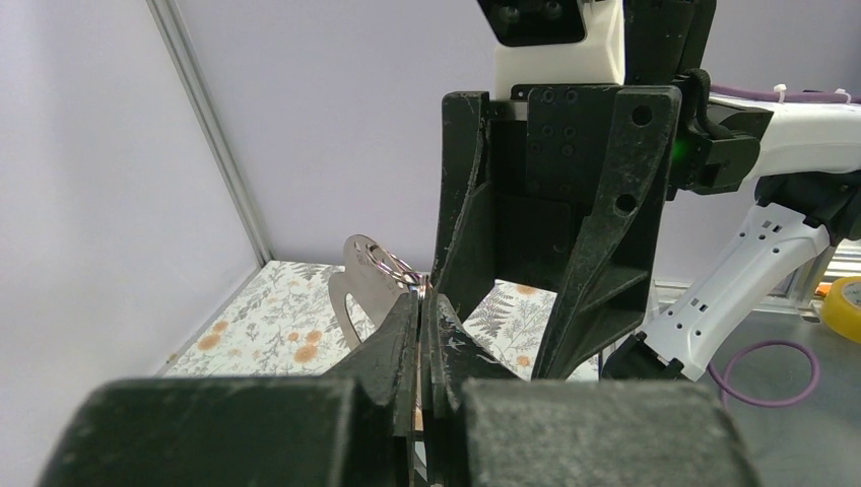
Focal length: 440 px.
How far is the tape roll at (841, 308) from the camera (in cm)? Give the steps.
True size ≈ 8.3 cm
Edges: (840, 279), (840, 334)
Apparent size = 334 - 279 = 55 px
Depth = focal length · true size / apparent size = 440 · 8.3 / 55 = 66.4 cm
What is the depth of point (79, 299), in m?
0.639
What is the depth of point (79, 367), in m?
0.645
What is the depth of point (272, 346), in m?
0.765
